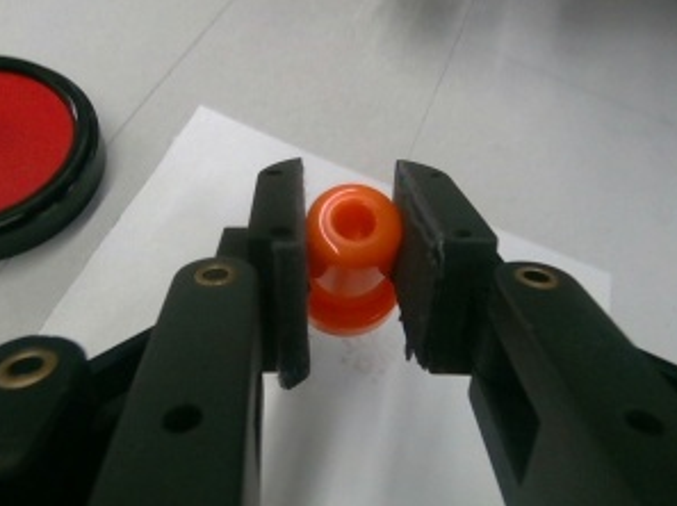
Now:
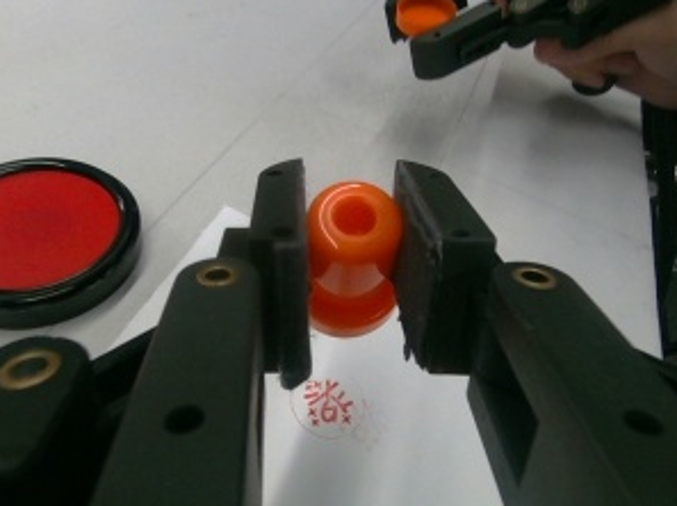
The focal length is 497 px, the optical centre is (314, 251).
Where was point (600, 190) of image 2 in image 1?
[642, 68]
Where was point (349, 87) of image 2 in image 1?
out of view
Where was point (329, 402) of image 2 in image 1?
hidden
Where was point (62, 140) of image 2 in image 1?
[0, 31]
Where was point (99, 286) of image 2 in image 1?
[54, 211]
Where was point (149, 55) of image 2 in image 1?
out of view
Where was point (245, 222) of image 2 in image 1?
[225, 124]
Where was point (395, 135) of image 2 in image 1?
[401, 9]
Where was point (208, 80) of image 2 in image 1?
out of view
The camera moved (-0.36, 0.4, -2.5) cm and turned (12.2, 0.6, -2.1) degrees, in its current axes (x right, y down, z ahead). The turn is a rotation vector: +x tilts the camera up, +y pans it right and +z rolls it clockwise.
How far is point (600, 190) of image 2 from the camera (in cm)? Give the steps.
Same point in image 1: (642, 68)
Lens distortion: small
With the camera's turn undone = (642, 68) rotated by (-12.2, -0.6, 2.1) degrees = (623, 193)
Disparity in x = 623 - 600 = 23 px
Pixels from centre = 623 - 314 = 309 px
Depth = (focal length * move right - pixels from centre * move ahead) / disparity = (497 * (-0.36) - 309 * (-2.5)) / 23 = (-178.92 - (-772.5)) / 23 = 593.58 / 23 = 25.8 cm
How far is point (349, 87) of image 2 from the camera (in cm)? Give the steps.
Same point in image 1: out of view, so can't triangulate
Depth ~ 28.3 cm
